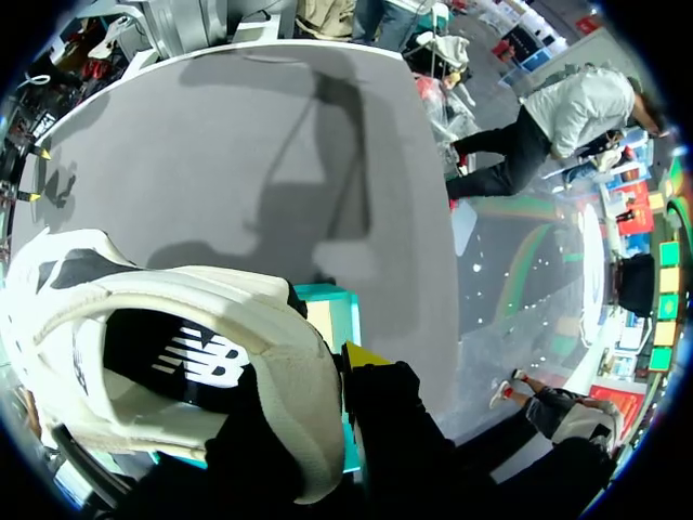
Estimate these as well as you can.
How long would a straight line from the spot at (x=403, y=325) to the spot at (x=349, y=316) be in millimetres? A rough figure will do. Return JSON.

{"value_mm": 197}

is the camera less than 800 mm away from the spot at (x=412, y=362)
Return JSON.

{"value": true}

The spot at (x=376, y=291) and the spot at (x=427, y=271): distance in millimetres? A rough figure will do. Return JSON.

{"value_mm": 118}

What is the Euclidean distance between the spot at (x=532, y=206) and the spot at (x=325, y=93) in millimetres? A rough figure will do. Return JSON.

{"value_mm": 2387}

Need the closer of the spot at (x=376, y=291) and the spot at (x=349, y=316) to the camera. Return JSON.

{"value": "spot at (x=349, y=316)"}

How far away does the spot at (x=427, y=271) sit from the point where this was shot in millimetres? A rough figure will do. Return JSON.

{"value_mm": 439}

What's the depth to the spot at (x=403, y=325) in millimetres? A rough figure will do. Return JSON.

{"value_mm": 421}

